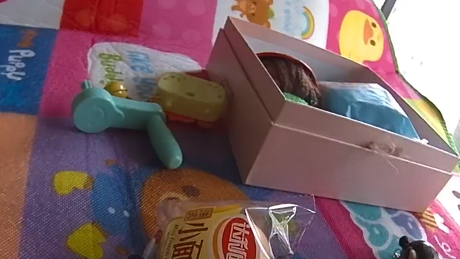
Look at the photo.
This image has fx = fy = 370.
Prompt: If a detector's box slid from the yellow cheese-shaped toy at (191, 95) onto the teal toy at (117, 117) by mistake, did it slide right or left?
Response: left

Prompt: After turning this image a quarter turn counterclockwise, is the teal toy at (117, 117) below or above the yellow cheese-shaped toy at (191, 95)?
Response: below

